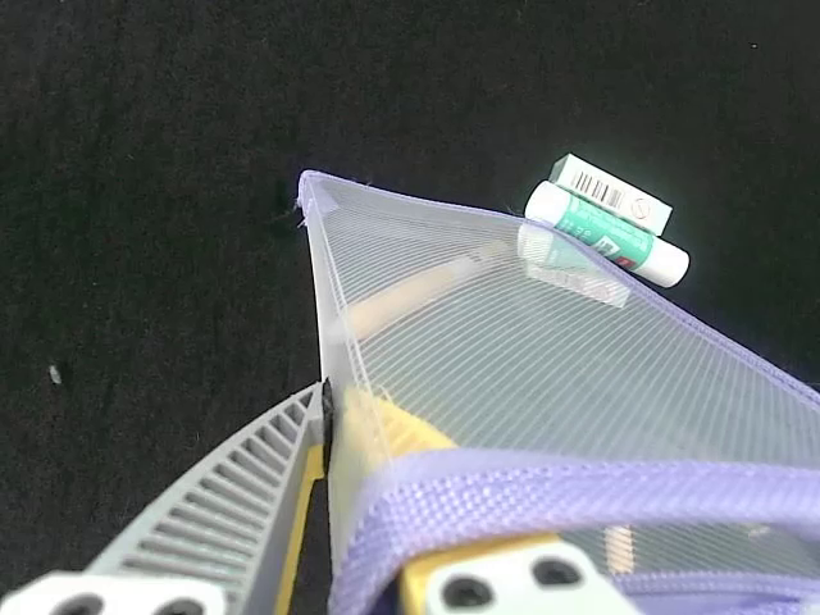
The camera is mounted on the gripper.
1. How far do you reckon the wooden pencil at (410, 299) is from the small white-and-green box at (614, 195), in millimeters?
138 millimeters
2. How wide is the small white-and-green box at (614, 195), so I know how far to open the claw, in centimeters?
1.6 centimeters
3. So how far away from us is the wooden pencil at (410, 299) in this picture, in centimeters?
21.5 centimeters
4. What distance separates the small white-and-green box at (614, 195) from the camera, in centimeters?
29.1 centimeters
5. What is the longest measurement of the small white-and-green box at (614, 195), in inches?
2.5 inches
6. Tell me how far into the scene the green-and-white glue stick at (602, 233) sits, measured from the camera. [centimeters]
29.1 centimeters
